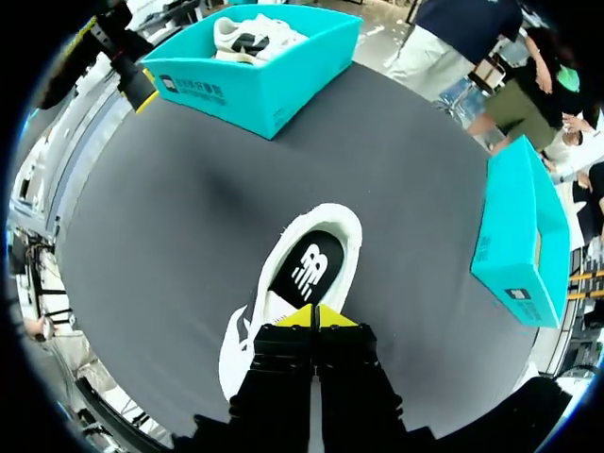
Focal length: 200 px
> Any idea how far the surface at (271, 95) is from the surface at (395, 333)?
36.8 cm or so.
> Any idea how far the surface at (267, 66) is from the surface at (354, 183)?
20.0 cm or so.
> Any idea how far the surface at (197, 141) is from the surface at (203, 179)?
8.6 cm or so.
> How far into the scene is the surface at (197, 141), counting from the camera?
Around 27.7 cm.
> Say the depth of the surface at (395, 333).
24.9 cm from the camera.
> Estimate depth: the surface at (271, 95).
Maybe 20.2 cm.
